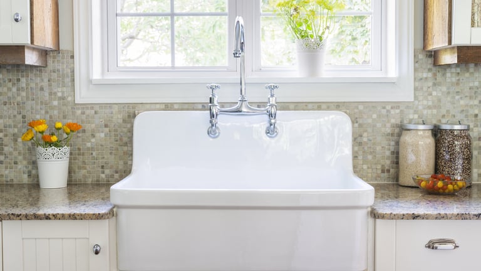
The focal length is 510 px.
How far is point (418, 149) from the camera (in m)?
2.008
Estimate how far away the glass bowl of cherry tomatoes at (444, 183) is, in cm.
182.6
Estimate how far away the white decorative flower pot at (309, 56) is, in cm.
212.5
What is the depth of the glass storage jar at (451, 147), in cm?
199.5
